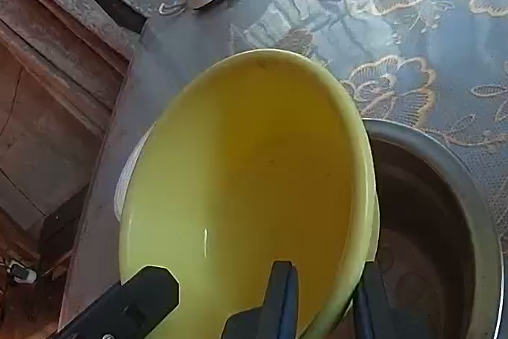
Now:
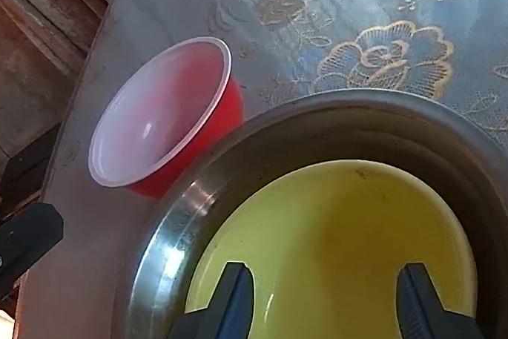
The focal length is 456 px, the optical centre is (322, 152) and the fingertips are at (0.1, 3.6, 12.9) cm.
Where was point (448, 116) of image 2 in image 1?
[416, 138]
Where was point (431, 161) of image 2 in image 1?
[406, 180]
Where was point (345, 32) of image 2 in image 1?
[341, 71]
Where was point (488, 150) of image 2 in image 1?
[448, 164]
